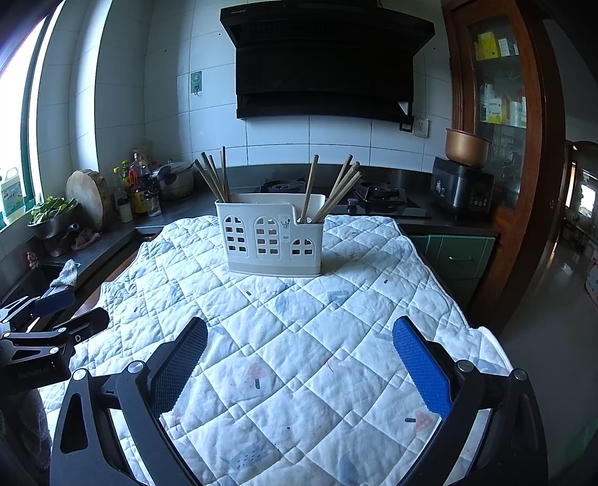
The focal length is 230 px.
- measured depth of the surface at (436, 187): 89.2 cm.
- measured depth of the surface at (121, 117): 78.4 cm.
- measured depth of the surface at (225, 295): 38.3 cm.
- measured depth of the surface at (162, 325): 31.3 cm.
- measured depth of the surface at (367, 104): 92.4 cm.
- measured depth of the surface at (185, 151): 111.0 cm.
